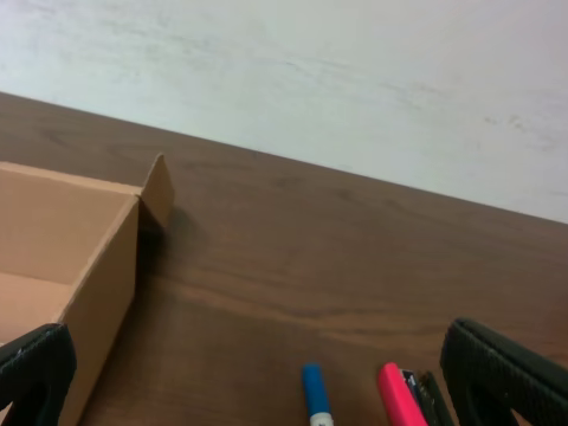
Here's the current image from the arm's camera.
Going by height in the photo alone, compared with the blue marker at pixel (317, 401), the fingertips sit higher.
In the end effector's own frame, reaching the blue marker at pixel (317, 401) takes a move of 42 millimetres to the right, 153 millimetres down and 110 millimetres forward.
